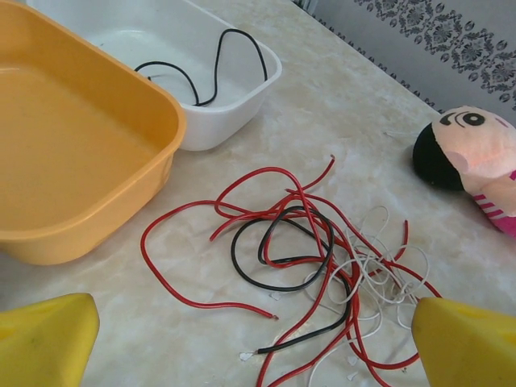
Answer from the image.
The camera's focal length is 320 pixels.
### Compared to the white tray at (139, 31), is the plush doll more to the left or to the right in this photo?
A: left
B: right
B

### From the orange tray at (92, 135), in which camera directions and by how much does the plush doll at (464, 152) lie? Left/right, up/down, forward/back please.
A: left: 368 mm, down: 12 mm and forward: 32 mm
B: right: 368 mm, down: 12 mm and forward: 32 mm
B

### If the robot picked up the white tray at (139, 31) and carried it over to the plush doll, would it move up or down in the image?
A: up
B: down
B

